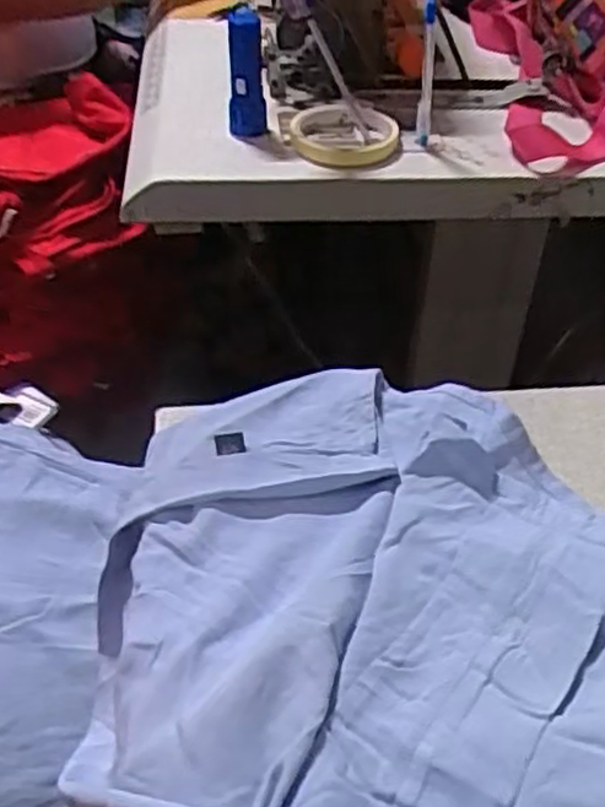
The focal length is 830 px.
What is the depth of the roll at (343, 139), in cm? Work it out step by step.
Edges: (287, 133), (400, 133)
Actual size ≈ 9.8 cm
Size in pixels = 400 − 287 = 113 px
Depth = focal length × actual size ÷ size in pixels = 830 × 9.8 ÷ 113 = 72.0 cm
